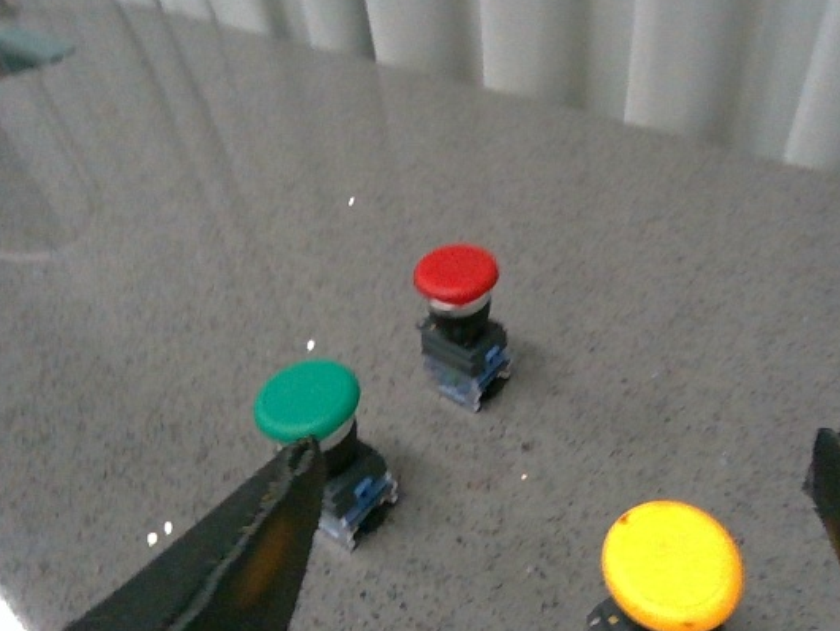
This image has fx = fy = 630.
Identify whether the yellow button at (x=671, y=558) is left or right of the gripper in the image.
right
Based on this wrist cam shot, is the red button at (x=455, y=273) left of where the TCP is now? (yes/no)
Yes.
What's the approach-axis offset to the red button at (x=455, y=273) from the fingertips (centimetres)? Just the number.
17.5
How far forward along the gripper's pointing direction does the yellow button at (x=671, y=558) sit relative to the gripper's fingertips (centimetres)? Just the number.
4.3
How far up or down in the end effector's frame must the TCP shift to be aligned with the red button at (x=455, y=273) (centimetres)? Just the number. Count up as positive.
-5.6
